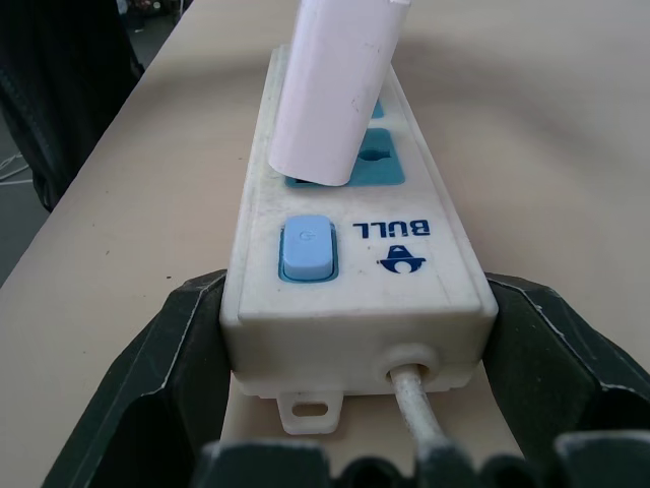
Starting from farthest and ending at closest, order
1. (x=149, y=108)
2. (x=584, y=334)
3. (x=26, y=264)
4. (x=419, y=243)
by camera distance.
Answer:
(x=149, y=108) > (x=26, y=264) > (x=419, y=243) > (x=584, y=334)

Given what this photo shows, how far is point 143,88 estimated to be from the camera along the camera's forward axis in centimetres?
25.7

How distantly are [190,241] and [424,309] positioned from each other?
9.8 centimetres

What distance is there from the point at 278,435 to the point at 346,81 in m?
0.086

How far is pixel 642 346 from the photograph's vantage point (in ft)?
0.358

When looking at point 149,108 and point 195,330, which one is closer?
point 195,330

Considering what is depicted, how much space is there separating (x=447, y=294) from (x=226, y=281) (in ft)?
0.149

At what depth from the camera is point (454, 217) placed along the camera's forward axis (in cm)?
9.7

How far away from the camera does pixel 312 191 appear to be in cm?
10.5

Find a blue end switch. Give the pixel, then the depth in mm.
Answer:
[306,248], 86 mm

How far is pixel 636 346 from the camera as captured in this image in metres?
0.109

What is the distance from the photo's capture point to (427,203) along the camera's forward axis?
0.329 ft

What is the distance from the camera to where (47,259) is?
14.3 cm

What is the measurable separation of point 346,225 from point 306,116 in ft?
0.089

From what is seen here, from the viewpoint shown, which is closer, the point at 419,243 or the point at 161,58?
the point at 419,243

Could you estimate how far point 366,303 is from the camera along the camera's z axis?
0.078 metres

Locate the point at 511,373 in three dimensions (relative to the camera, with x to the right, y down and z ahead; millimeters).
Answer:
(37, 25, 77)

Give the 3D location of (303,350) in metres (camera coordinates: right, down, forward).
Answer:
(-0.003, 0.022, 0.083)
